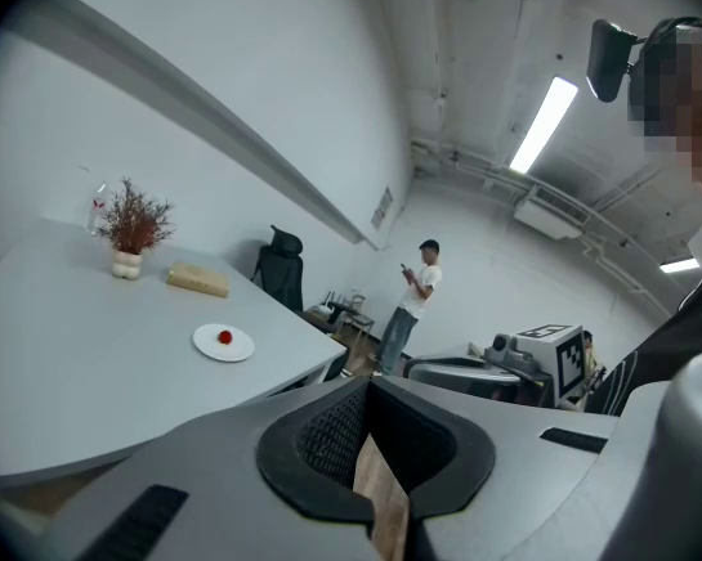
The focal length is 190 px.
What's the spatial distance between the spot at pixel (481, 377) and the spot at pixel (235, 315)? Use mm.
674 mm.
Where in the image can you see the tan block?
(199, 282)
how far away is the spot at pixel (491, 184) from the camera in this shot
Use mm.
2420 mm.
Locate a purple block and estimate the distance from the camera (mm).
I can't answer that: there isn't a purple block in the photo.
